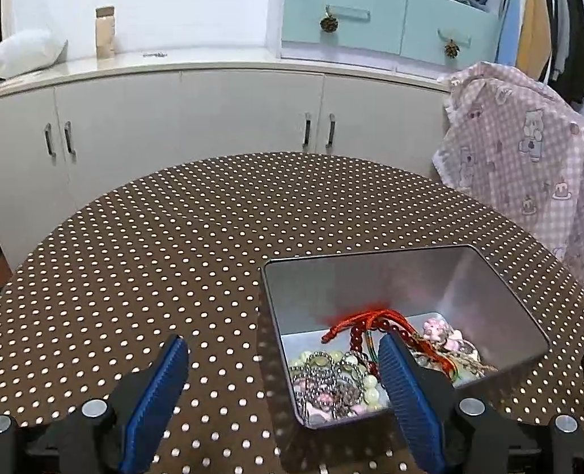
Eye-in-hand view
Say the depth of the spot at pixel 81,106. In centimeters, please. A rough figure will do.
~78 cm

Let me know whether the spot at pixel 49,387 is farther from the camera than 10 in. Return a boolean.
false

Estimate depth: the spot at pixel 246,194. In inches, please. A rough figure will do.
~14 in

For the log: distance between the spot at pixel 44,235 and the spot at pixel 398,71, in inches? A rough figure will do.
~51 in

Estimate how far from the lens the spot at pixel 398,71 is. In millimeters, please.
~972 mm

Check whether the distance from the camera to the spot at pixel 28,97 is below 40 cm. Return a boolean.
false

